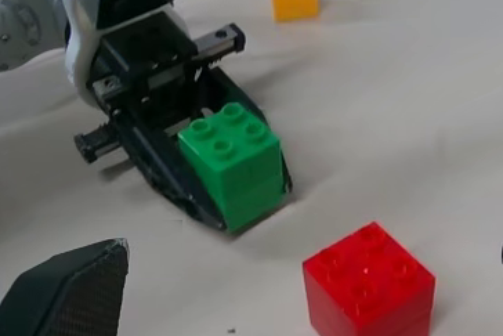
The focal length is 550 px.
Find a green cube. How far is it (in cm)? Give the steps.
Location: (232, 150)
Edge pixels: (211, 115), (269, 209)
Span in pixels = sqrt((269 - 211)^2 + (209 - 115)^2) = 110 px
Actual span ≈ 4.6 cm
Distance from the camera = focal length * actual span / span in pixels = 550 * 4.6 / 110 = 23.0 cm
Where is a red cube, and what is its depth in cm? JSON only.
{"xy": [371, 291], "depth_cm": 16.6}
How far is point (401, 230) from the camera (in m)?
0.219
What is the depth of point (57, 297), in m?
0.071
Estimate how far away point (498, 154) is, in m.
0.238
